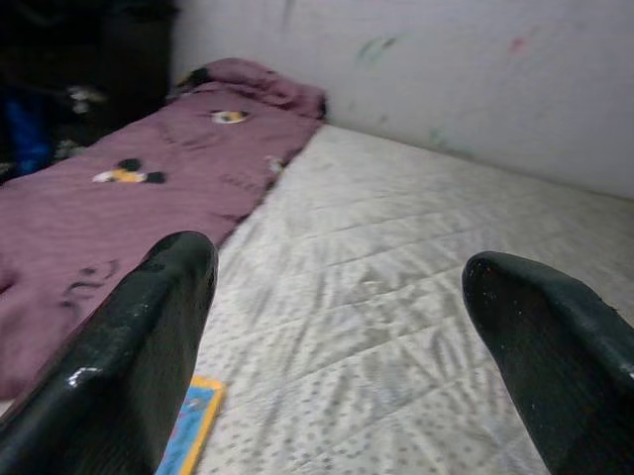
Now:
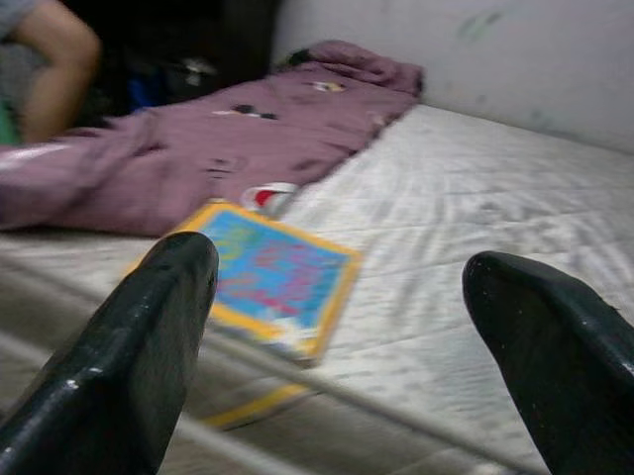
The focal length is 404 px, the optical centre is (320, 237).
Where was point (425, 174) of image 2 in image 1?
[313, 238]
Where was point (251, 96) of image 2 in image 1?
[139, 143]
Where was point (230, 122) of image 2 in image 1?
[109, 194]
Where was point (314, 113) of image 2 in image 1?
[207, 163]
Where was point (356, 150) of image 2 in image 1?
[246, 215]
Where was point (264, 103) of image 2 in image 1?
[152, 154]
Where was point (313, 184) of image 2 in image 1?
hidden
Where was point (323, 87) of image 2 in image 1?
[222, 118]
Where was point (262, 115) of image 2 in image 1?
[148, 175]
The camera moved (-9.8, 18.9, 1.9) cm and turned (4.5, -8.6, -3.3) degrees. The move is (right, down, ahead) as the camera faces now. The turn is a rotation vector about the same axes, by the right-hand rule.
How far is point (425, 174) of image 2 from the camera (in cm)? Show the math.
Match in image 1: (313, 238)
Lens distortion: small
With the camera's turn undone = (313, 238) rotated by (-4.5, 8.6, 3.3) degrees = (373, 271)
Parallax in y = 271 - 174 = 97 px
Pixels from centre = 271 - 237 = 34 px
Depth = (focal length · move down - pixels from centre · move ahead) / parallax = (404 · 18.9 - 34 · 1.9) / 97 = (7635.6 - 64.6) / 97 = 7571 / 97 = 78.1 cm
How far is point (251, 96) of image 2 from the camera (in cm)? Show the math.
Match in image 1: (139, 143)
Lens distortion: small
With the camera's turn undone = (139, 143) rotated by (-4.5, 8.6, 3.3) degrees = (214, 172)
Parallax in y = 172 - 96 = 76 px
Pixels from centre = 172 - 237 = -65 px
Depth = (focal length · move down - pixels from centre · move ahead) / parallax = (404 · 18.9 - (-65) · 1.9) / 76 = (7635.6 - (-123.5)) / 76 = 7759.1 / 76 = 102.1 cm
